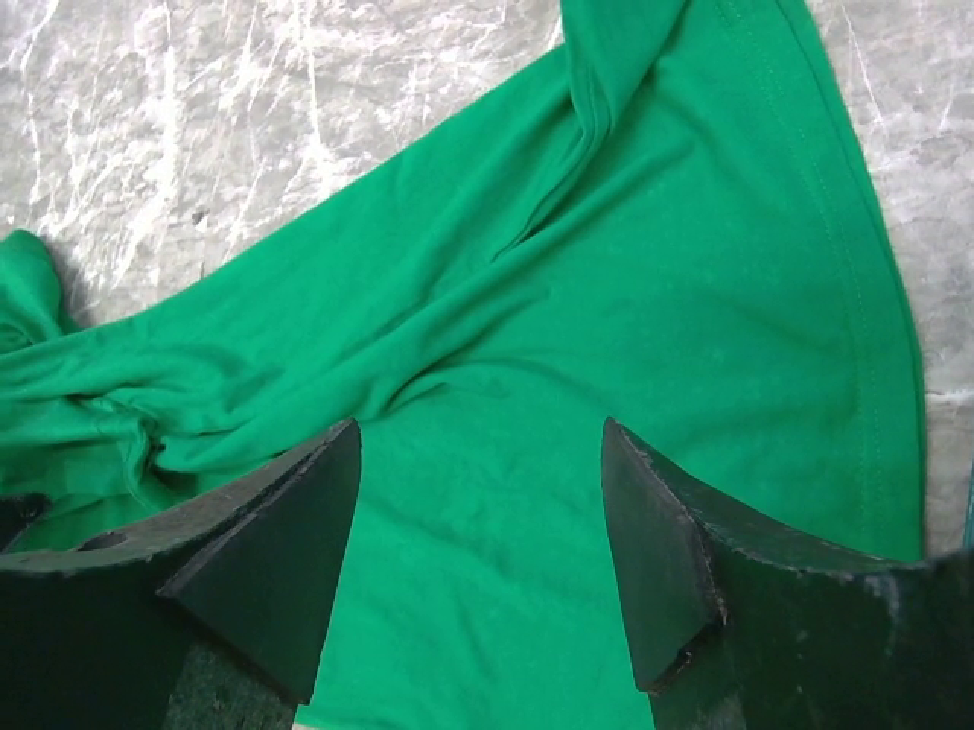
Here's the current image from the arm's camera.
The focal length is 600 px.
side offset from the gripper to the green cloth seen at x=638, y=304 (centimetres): right: 6.8
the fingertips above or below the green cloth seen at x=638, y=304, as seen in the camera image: below
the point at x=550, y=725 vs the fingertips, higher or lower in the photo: lower
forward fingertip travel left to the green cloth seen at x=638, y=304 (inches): 4.6
